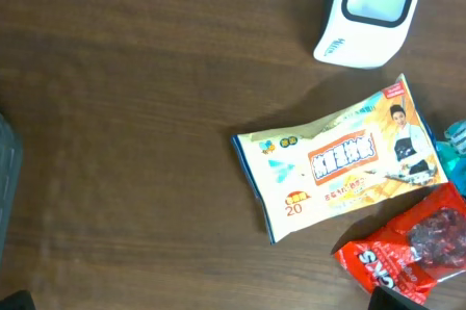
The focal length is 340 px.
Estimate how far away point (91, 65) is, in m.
0.425
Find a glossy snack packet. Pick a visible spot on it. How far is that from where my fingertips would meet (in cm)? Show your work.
Where the fingertips would meet: pixel (201, 307), depth: about 9.5 cm
Glossy snack packet: pixel (434, 242), depth: about 39.4 cm
Ahead = object depth - fingertip depth = 39.4 - 9.5 = 29.9 cm
Right of the fingertips: about 27.0 cm
Down from the fingertips: about 3.1 cm
Straight-line distance = sqrt(ahead^2 + right^2 + down^2) = sqrt(29.9^2 + 27.0^2 + 3.1^2) = 40.4 cm
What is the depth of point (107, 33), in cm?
42.7
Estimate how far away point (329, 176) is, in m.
0.396
